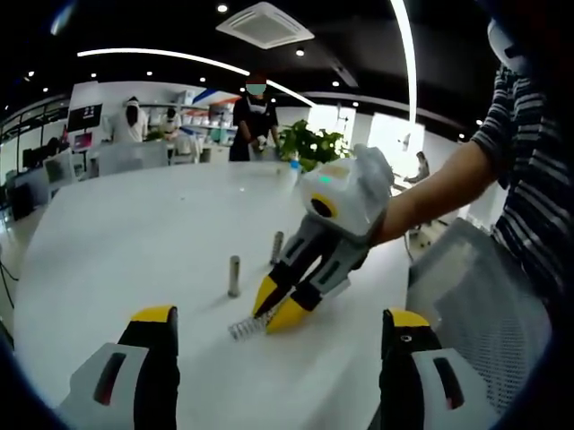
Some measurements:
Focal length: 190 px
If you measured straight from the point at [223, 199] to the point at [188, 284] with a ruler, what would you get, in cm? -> The distance separating the point at [223, 199] and the point at [188, 284] is roughly 36.5 cm.
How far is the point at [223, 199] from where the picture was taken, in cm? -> Looking through the camera, the point at [223, 199] is about 55.1 cm away.
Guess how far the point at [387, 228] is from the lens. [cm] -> The distance between the lens and the point at [387, 228] is 18.6 cm.
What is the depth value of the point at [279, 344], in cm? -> The range from the camera to the point at [279, 344] is 17.2 cm.
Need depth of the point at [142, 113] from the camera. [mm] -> The camera sees the point at [142, 113] at a depth of 1445 mm.
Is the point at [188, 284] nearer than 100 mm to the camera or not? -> no
